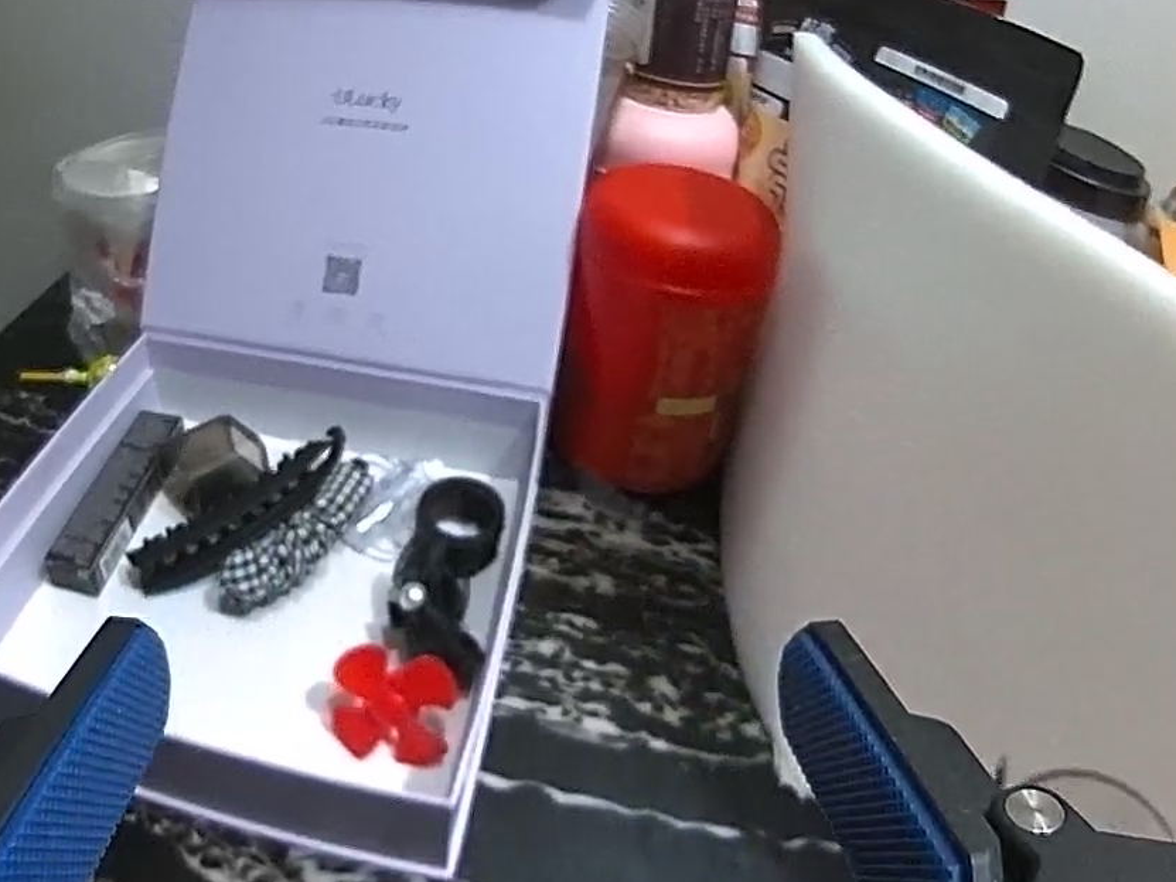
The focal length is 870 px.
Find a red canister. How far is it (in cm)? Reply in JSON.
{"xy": [677, 251], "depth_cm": 37.5}
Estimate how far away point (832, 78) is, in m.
0.297
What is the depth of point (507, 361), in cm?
42.3
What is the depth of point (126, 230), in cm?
44.8
